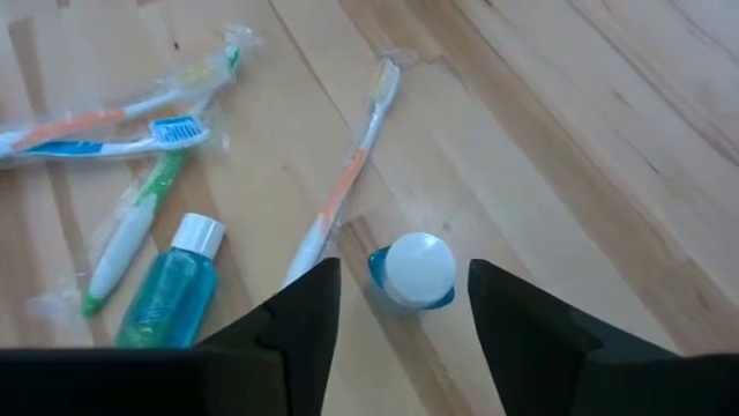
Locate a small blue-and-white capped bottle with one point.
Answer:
(417, 274)

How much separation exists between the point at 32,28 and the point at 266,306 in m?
0.330

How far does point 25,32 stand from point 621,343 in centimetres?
38.2

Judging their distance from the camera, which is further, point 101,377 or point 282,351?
point 282,351

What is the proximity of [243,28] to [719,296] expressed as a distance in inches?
13.48

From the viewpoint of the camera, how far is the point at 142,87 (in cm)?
25.0

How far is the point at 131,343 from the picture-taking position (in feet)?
0.566

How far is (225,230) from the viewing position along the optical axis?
213 mm

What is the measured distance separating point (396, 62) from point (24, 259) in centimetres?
25.2

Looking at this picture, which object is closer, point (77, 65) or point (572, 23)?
point (77, 65)

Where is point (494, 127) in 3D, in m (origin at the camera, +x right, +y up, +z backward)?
(0.081, 0.053, -0.242)

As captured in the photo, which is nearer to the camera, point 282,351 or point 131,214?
point 282,351

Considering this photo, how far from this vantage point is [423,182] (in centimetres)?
22.7

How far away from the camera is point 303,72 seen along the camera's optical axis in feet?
0.843

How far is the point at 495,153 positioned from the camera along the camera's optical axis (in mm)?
235

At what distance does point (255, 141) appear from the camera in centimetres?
23.6

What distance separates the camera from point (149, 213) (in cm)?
21.1

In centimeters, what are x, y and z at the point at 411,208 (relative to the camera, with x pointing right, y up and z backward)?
(2.4, 0.0, -22.0)
